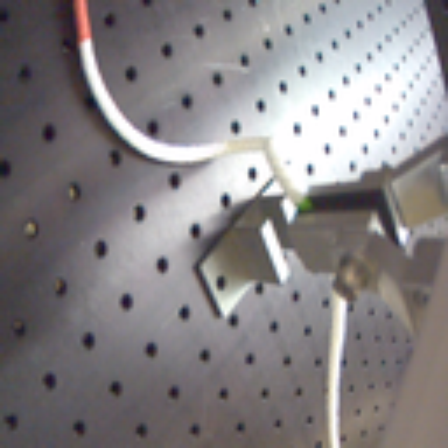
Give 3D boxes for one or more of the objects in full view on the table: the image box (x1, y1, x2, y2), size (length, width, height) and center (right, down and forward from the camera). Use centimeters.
- metal bracket: [200, 186, 294, 318], [6.6, 3.1, 2.9], [2.1, 1.2, 21.5] cm

